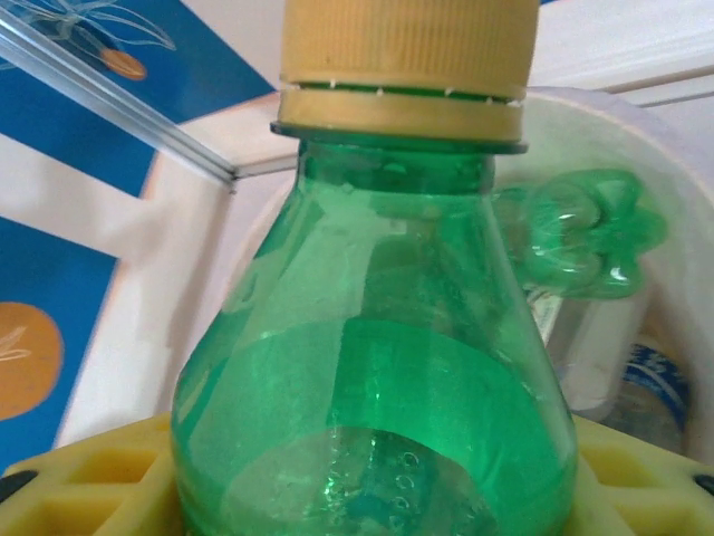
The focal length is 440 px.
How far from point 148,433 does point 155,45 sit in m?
0.65

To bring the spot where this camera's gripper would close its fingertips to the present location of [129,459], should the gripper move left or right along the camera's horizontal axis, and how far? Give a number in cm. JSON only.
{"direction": "left", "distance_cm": 3.8}

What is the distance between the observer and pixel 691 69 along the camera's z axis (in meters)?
0.44

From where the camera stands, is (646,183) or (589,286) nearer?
(646,183)

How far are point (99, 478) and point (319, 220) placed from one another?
2.16 inches

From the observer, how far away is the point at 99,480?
7.0cm

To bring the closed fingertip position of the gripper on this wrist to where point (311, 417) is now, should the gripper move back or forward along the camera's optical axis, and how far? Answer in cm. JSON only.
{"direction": "back", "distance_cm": 3.2}

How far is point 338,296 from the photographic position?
68 millimetres

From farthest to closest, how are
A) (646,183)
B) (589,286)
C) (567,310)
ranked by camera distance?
1. (567,310)
2. (589,286)
3. (646,183)

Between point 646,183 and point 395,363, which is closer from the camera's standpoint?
point 395,363

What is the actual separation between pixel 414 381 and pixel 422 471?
0.01m

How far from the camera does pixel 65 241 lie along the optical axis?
657 mm

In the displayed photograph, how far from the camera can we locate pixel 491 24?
0.06m

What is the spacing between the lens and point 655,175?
164mm

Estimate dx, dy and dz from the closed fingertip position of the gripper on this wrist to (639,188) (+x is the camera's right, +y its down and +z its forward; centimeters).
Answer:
(11.9, -6.7, 9.0)

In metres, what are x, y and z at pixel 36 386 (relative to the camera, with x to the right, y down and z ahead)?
(-0.459, 0.171, 0.626)

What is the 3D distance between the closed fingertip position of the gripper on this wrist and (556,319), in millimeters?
175

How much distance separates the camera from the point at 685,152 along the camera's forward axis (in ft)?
0.51

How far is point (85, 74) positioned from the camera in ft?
2.14

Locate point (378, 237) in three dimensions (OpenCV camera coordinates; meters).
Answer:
(0.004, -0.005, 0.069)

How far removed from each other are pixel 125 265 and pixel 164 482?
760 millimetres

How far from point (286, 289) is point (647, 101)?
54.2 centimetres

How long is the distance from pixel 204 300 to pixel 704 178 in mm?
739

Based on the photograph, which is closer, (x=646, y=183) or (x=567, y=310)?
(x=646, y=183)

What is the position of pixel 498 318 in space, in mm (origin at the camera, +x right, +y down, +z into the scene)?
(22, 8, 69)

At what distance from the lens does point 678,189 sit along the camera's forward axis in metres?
0.15

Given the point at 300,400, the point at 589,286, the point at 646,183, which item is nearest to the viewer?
the point at 300,400
